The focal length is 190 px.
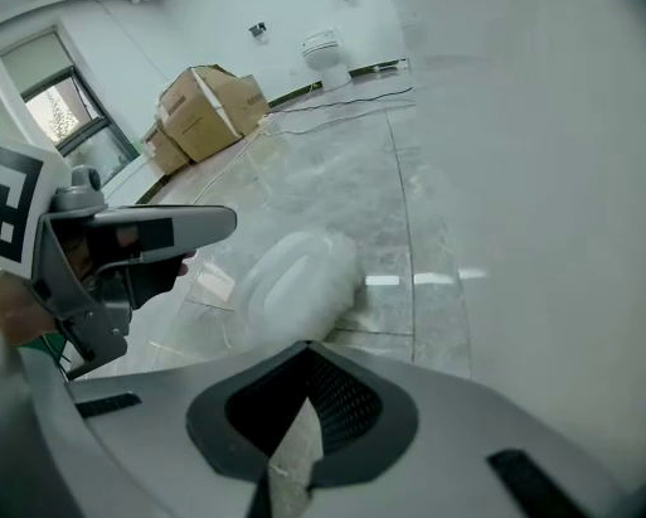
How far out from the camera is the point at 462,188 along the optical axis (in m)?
0.255

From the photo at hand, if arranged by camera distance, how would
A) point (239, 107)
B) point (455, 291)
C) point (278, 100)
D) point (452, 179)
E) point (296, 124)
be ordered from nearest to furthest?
1. point (455, 291)
2. point (452, 179)
3. point (296, 124)
4. point (239, 107)
5. point (278, 100)

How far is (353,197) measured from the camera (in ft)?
1.074

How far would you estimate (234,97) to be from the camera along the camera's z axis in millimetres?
1099

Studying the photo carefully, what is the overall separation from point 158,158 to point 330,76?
187.0 cm

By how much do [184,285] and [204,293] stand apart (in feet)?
0.289

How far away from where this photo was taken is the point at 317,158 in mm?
481

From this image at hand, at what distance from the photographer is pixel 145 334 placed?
0.988 feet

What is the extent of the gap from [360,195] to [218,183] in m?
0.667

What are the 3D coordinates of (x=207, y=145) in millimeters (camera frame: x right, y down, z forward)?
(-920, -911, 1221)

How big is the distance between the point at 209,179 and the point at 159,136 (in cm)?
114.1

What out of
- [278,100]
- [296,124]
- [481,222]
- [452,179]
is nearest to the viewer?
[481,222]

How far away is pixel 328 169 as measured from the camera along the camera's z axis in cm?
42.2

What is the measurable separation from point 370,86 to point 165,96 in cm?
152.6

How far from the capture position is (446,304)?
178 millimetres

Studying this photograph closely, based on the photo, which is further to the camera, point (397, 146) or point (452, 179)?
point (397, 146)

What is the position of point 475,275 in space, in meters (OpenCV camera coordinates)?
(0.167, 0.019, 0.181)

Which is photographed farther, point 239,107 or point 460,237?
point 239,107

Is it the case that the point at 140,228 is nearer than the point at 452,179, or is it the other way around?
the point at 140,228

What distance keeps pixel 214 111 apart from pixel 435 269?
5.125 feet

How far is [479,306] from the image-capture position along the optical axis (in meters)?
0.163

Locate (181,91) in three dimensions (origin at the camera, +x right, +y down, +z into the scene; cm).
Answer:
(-96.9, -117.7, 84.4)

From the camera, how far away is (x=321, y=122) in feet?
2.333
